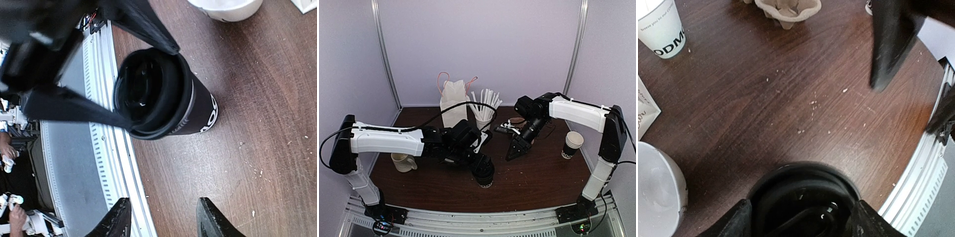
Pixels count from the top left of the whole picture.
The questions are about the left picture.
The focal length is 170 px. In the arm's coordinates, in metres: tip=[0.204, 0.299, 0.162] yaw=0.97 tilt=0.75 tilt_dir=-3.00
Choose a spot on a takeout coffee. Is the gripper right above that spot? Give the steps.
Takeout coffee: pixel (198, 108)
Going straight down, the gripper lands at: (220, 166)
Error right in the picture: about 0.001 m
Error up in the picture: about 0.067 m
Picture right, in the arm's axes = (cos(yaw), sin(yaw)) = (cos(0.97), sin(0.97)) = (0.565, 0.825)
Picture up, in the arm's axes = (-sin(yaw), cos(yaw)) = (-0.825, 0.565)
Move = error right * picture right + error up * picture up = 0.001 * (0.565, 0.825) + 0.067 * (-0.825, 0.565) = (-0.055, 0.039) m
Target = tip + move = (0.204, 0.299) + (-0.055, 0.039) = (0.149, 0.338) m
Distance to move = sqrt((-0.055)^2 + 0.039^2) = 0.067 m
Lined up (within 0.02 m)? 0.067 >= 0.02, so no
